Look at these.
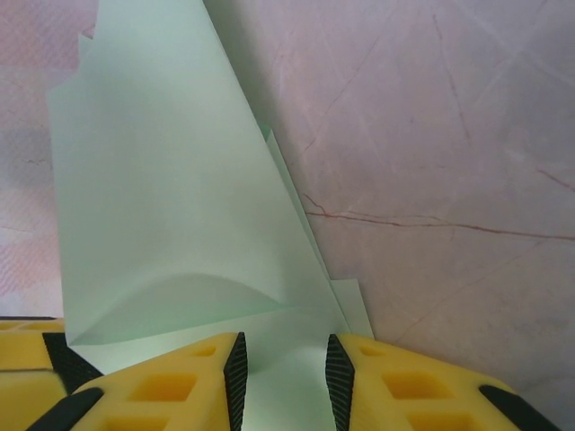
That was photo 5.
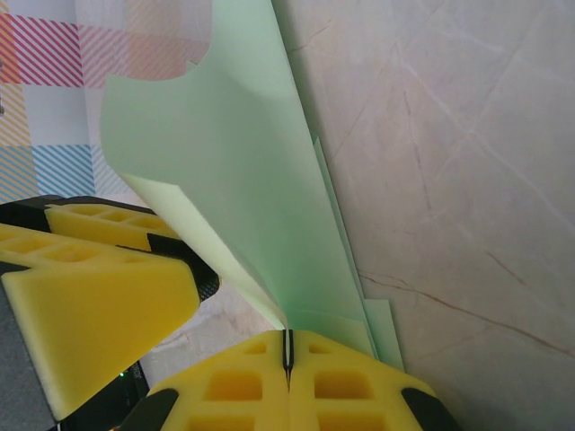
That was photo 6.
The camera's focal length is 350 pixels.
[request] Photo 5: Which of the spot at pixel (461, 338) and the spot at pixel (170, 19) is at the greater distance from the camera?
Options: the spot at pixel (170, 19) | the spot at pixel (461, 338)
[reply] the spot at pixel (170, 19)
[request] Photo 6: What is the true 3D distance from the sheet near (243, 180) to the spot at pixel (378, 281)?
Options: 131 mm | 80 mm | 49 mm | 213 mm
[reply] 49 mm
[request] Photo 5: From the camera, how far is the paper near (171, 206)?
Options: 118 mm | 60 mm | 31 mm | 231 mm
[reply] 118 mm
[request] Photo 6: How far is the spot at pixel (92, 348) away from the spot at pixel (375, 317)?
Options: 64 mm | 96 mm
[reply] 64 mm
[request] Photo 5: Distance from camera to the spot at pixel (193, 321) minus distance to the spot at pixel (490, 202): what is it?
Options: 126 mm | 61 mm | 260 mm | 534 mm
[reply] 61 mm
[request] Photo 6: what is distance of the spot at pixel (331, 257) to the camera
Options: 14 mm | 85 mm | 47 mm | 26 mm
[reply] 85 mm
